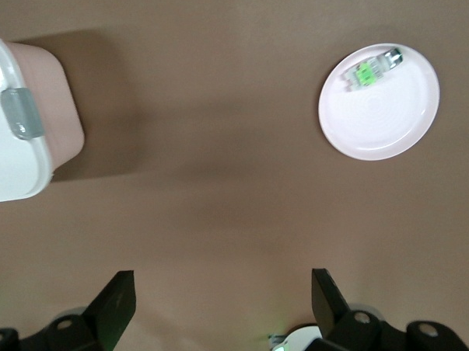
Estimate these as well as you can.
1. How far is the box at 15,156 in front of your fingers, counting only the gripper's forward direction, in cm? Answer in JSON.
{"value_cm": 25.5}
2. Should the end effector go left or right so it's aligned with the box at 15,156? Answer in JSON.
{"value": "left"}
